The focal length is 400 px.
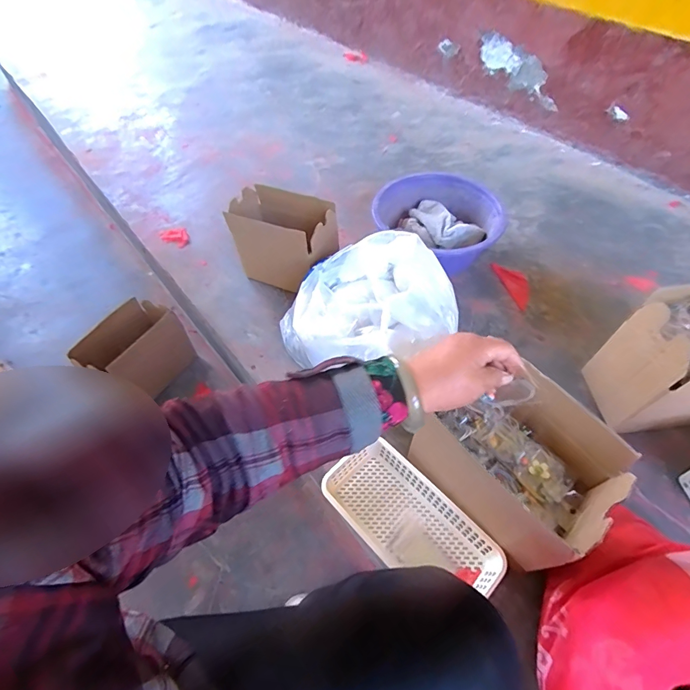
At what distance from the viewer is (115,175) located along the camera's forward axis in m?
1.263

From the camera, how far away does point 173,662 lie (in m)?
0.342

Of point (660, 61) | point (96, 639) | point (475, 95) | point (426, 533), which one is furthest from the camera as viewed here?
point (475, 95)

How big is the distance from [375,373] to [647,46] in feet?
3.988

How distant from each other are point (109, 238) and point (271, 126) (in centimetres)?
67.3

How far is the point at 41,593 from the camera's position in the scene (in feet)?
0.571

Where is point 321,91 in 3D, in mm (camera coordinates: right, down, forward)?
(-90, -952, 1500)

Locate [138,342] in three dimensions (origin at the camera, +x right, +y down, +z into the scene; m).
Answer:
(-0.443, -0.006, 0.857)

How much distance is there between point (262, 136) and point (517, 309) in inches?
39.39

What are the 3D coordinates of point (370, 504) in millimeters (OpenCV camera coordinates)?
(41, 255, 640)

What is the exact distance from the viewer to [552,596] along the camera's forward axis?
0.534m

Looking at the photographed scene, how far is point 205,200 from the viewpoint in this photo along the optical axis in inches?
44.77

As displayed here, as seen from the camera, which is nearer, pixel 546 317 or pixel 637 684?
pixel 637 684

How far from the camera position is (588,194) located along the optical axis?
111.3 cm

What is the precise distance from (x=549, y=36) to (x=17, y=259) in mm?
1771

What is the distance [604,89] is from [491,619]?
1.333 m

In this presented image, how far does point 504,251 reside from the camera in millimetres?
971

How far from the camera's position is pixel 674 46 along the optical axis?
948mm

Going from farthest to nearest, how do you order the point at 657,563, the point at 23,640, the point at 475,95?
the point at 475,95
the point at 657,563
the point at 23,640

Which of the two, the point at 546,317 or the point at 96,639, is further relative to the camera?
the point at 546,317

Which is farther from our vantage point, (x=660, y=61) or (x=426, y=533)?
(x=660, y=61)

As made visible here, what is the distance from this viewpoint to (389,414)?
346 millimetres

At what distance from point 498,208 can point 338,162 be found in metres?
0.552
